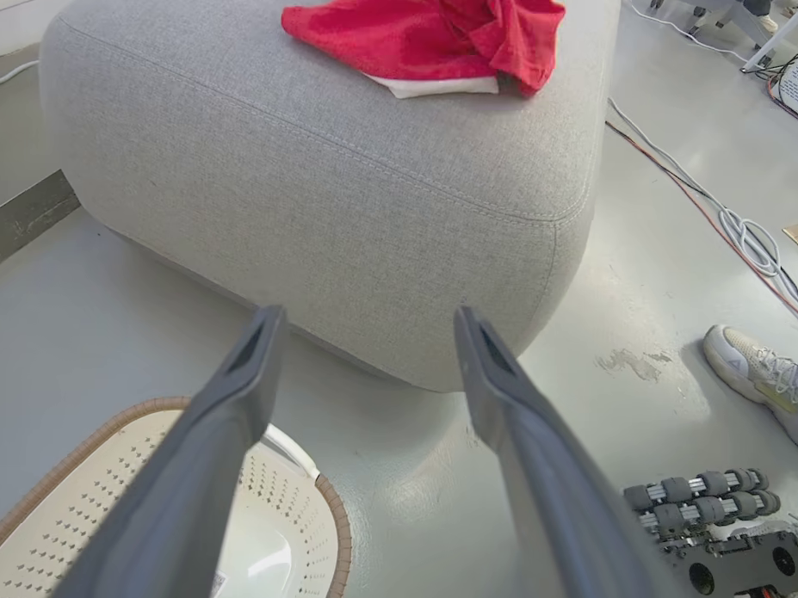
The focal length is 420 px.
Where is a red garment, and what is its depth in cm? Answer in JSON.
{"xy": [404, 40], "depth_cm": 31.4}
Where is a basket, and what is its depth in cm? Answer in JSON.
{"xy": [281, 577], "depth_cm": 40.6}
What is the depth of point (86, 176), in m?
0.434
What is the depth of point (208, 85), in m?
0.331
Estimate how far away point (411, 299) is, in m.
0.353
